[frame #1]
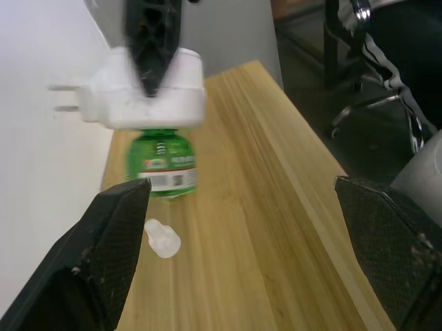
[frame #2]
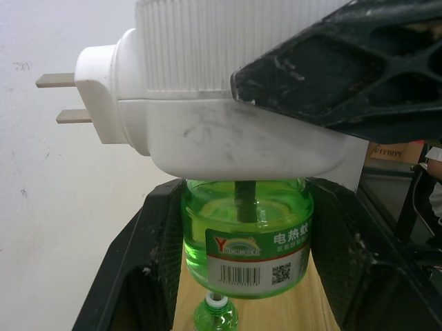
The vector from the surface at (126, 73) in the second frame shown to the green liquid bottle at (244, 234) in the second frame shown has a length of 4.7 centimetres.
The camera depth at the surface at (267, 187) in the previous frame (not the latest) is 30.2 centimetres.
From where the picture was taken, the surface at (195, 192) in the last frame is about 7.9 centimetres away.
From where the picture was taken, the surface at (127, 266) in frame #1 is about 7.5 centimetres away.
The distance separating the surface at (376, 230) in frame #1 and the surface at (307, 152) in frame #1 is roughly 25.4 centimetres.
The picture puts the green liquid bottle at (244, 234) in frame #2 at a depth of 6.9 centimetres.
